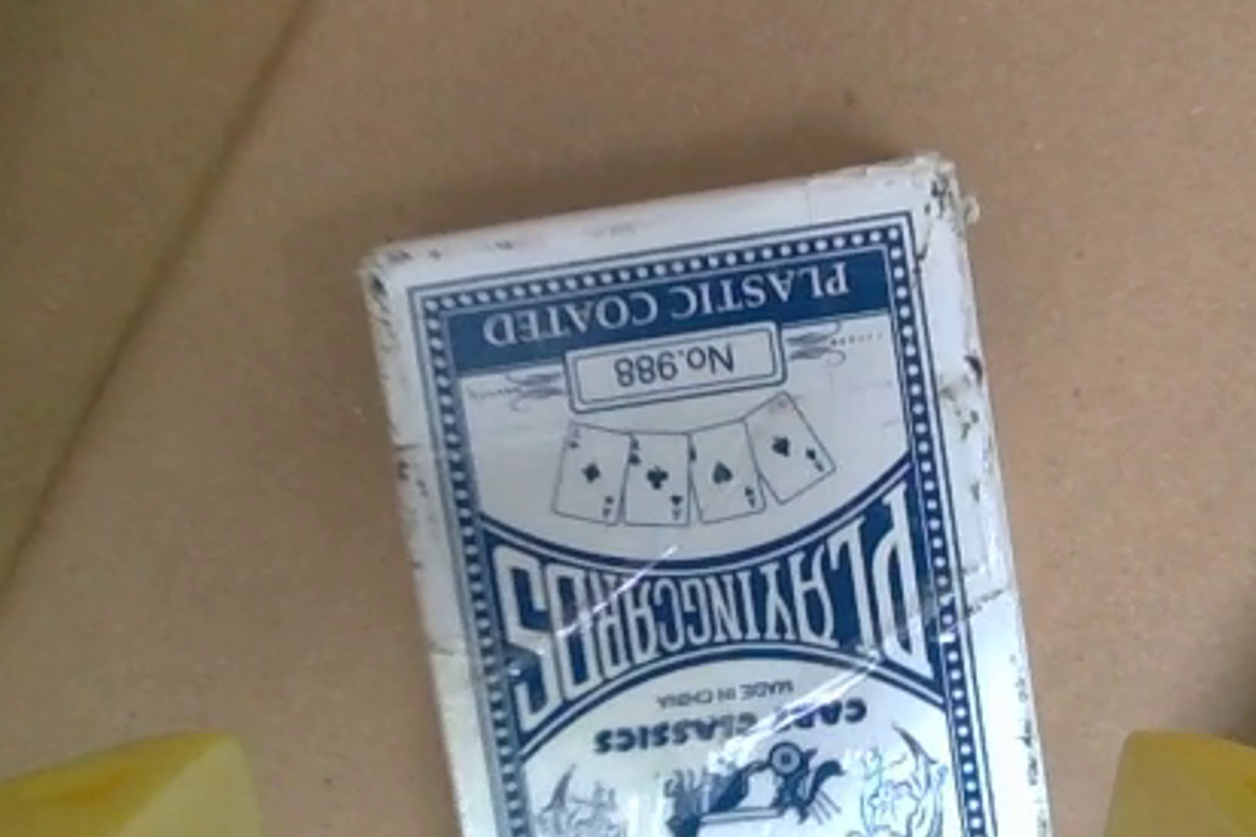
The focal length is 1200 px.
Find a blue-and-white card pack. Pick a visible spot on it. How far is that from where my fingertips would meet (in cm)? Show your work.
Where the fingertips would meet: pixel (679, 801), depth ≈ 9.3 cm
Blue-and-white card pack: pixel (710, 595), depth ≈ 12.9 cm
Ahead = object depth − fingertip depth = 12.9 − 9.3 = 3.6 cm
Right of the fingertips ≈ 0.4 cm
Down from the fingertips ≈ -0.9 cm
Total distance = √(ahead² + right² + down²) = √(3.6² + 0.4² + (-0.9)²) = 3.7 cm
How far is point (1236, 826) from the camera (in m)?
0.07
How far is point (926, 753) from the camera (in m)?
0.13
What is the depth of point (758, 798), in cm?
13.0
